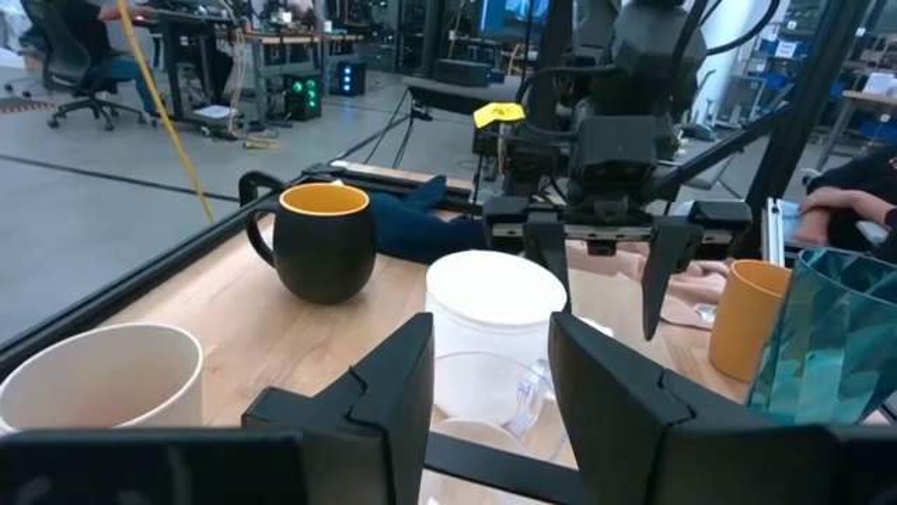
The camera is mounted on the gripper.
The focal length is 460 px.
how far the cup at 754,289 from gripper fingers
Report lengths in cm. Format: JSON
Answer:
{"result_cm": 39.8}
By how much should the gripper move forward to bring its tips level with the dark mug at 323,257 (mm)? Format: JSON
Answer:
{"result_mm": 312}
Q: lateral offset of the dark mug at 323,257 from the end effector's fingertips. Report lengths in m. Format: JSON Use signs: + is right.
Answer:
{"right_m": -0.135}
